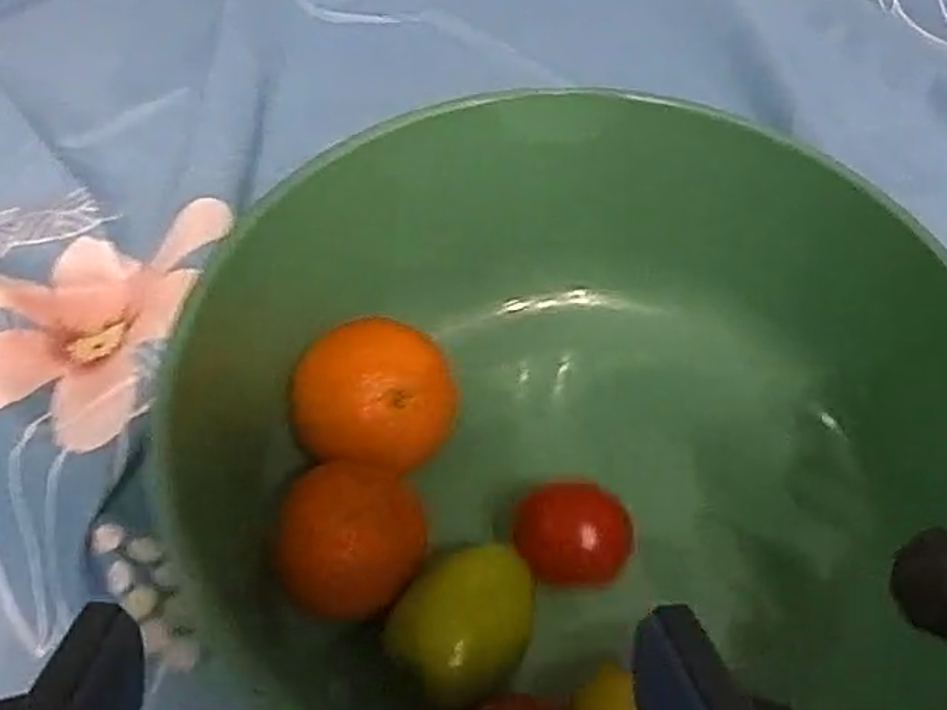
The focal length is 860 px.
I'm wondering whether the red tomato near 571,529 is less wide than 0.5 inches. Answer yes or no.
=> no
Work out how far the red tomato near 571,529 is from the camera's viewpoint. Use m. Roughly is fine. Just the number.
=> 0.21
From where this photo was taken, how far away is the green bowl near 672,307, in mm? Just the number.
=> 266
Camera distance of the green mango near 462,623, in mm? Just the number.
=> 195
